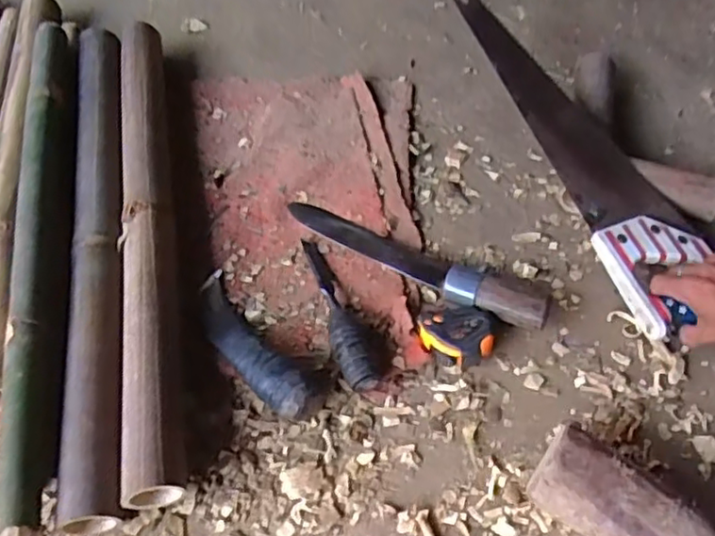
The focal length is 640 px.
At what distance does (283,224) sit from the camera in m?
0.732

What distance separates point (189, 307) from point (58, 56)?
39.9 cm

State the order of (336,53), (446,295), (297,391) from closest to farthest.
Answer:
1. (297,391)
2. (446,295)
3. (336,53)

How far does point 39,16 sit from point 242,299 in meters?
0.533

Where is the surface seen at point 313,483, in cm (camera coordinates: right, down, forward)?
(-3.7, 19.0, 56.9)

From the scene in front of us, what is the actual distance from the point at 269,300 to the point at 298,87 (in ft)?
1.073

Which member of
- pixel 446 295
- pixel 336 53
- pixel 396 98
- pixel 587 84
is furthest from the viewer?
pixel 336 53

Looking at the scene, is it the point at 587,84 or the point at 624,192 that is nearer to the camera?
the point at 624,192

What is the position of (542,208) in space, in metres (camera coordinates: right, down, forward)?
(0.213, -0.068, 0.711)

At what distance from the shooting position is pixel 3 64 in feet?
2.825

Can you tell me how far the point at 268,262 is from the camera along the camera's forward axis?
0.702 metres

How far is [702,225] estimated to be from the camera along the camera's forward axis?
658 mm

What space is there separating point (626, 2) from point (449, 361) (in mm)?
629

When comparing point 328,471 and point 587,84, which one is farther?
point 587,84

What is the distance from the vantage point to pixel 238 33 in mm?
972

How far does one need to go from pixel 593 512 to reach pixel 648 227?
296 mm

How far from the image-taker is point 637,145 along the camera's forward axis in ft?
2.412

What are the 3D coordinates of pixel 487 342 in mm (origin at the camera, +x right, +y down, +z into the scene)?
(125, 71, 601)

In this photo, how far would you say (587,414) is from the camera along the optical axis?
1.901 feet

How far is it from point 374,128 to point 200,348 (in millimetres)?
344

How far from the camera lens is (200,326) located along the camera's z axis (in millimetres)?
650

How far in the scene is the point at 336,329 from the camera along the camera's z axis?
2.033 feet

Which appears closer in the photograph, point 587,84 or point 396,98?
point 587,84
